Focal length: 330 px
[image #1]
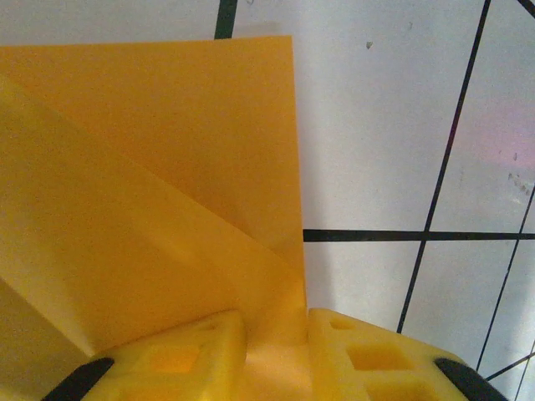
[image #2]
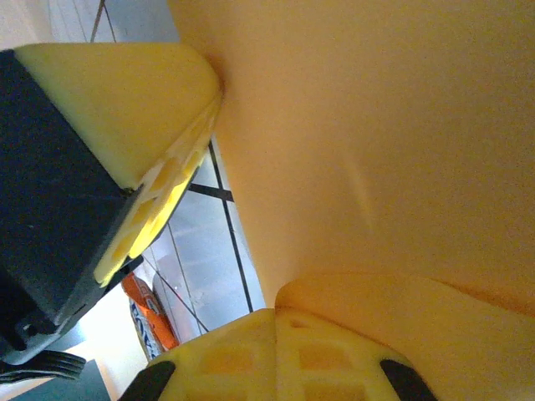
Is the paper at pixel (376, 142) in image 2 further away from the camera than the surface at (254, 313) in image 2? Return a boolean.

False

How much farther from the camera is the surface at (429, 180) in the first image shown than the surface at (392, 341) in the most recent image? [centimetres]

5.9 centimetres

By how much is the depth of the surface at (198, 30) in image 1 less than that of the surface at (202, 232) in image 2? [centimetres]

8.7 centimetres

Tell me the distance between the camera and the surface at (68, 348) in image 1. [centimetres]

6.7 centimetres

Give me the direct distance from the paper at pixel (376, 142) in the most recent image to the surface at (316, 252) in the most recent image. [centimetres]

3.4 centimetres

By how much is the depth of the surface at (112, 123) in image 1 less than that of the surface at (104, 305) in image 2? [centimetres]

57.4 centimetres

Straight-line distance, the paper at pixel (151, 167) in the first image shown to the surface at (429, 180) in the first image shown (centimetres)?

10.4 centimetres

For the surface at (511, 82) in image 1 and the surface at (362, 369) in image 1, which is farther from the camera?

The surface at (511, 82) in image 1

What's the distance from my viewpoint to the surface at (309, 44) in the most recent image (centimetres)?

6.1 centimetres

